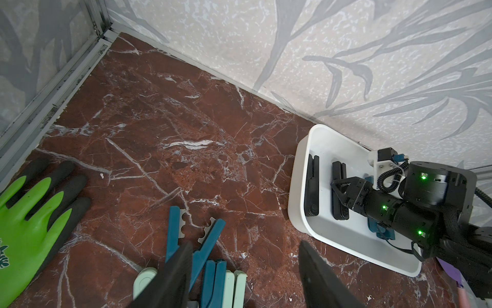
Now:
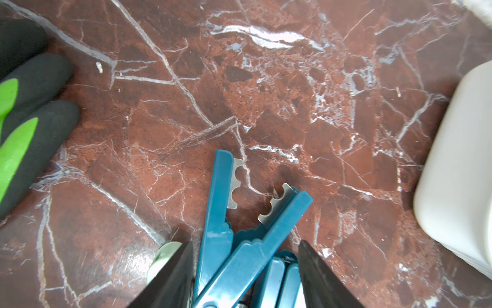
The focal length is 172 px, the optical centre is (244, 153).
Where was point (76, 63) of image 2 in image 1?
[89, 176]
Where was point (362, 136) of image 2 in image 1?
[253, 183]
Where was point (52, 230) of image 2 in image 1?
[68, 276]
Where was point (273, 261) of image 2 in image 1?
[208, 262]
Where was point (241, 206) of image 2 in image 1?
[187, 236]
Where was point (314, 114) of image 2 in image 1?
[224, 177]
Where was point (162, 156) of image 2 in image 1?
[139, 217]
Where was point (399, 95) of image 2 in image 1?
[269, 159]
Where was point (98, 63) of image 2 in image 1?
[101, 173]
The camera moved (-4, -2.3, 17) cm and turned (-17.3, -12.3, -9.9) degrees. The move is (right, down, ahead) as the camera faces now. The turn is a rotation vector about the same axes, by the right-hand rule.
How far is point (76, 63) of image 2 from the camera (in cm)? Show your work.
Same point in image 1: (89, 176)
Lens distortion: small, but non-square pixels can throw off triangulation
Estimated depth: about 14.4 cm
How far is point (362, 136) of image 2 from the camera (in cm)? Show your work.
Same point in image 1: (253, 183)
Lens distortion: small
Without the rotation = (253, 183) rotated by (17.3, 12.3, 9.9) degrees = (290, 135)
Parallax in x = 290 - 362 = -72 px
Pixels from centre = 290 - 244 = 46 px
Depth = (focal length * move right - pixels from centre * move ahead) / parallax = (172 * (-4) - 46 * 17) / (-72) = (-688 - 782) / (-72) = -1470 / (-72) = 20.4 cm
